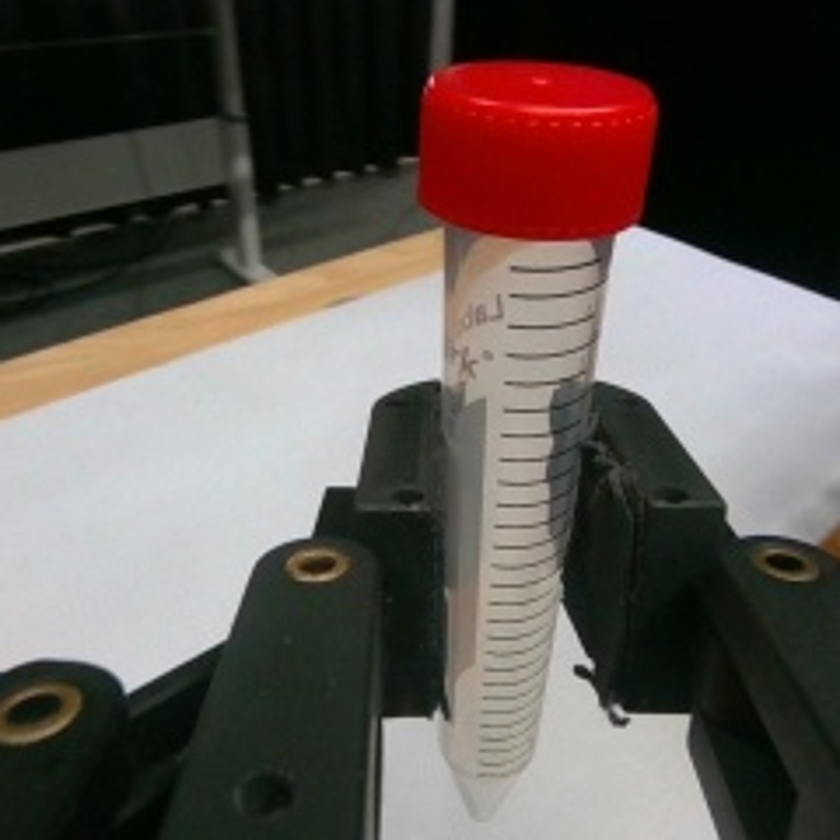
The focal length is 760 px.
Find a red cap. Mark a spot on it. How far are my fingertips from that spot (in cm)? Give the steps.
Where the fingertips would meet: at (499, 472), depth ≈ 11.4 cm
Red cap: at (533, 131), depth ≈ 5.9 cm
Ahead = object depth − fingertip depth = 5.9 − 11.4 = -5.5 cm
Right of the fingertips ≈ -0.2 cm
Down from the fingertips ≈ -3.0 cm
Total distance = √(ahead² + right² + down²) = √((-5.5)² + (-0.2)² + (-3.0)²) = 6.3 cm
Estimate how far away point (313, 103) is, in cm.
233.8
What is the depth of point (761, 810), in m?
0.065
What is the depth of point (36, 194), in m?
1.589
